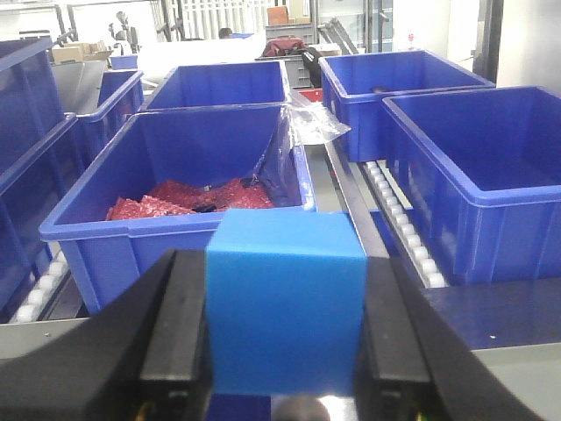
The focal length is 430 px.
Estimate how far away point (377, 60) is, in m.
1.35
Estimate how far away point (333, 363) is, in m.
0.10
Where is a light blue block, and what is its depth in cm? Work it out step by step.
Pixel: (285, 316)
Edges: (207, 301), (364, 301)
Size in pixels = 364 - 207 = 157 px
Real size ≈ 3.3 cm
Distance from the camera = focal length · real size / size in pixels = 430 · 3.3 / 157 = 9.0 cm
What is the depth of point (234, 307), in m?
0.09
